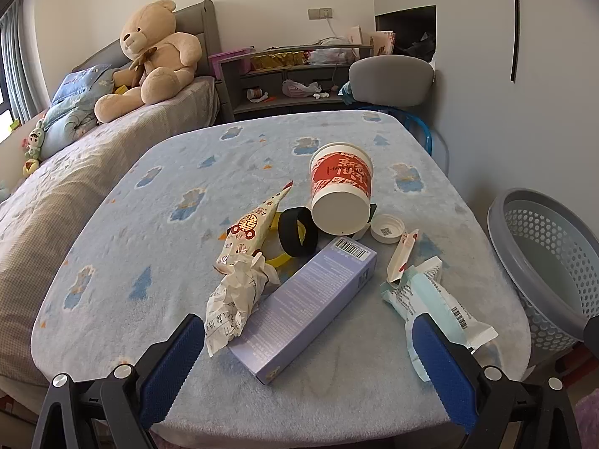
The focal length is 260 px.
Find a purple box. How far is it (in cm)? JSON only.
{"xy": [307, 304], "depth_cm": 20.0}
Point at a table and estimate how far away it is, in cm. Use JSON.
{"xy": [173, 200], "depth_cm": 38.8}
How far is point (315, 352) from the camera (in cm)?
20.4
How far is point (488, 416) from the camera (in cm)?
4.7
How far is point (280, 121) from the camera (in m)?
0.591
